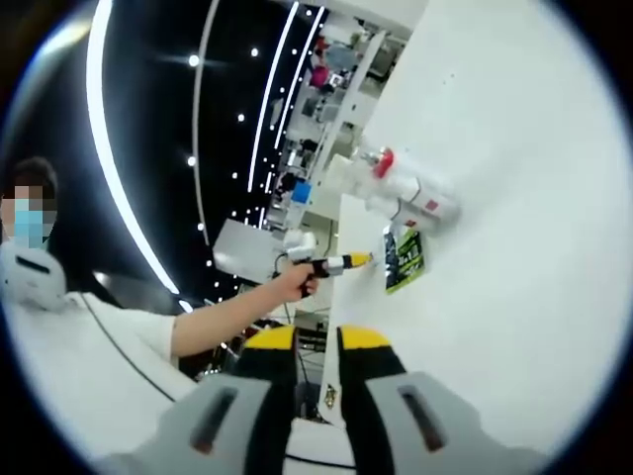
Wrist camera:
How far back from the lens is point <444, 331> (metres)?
Roughly 0.203 m from the viewpoint.
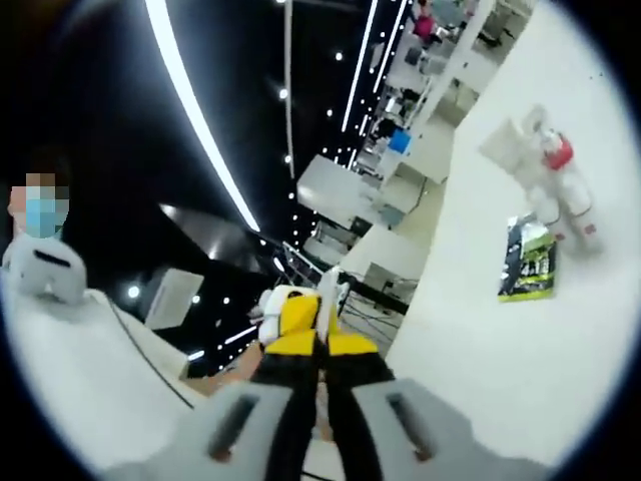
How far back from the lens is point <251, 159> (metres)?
Roughly 3.024 m from the viewpoint.
